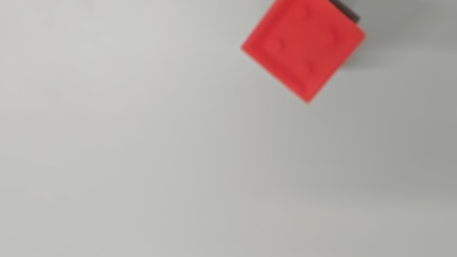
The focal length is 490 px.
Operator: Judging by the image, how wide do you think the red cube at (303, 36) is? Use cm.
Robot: roughly 5.4cm
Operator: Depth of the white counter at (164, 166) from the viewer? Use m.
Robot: roughly 0.427m
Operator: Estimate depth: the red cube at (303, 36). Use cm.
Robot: roughly 29.4cm
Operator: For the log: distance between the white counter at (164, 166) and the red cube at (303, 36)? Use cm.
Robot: roughly 19.5cm
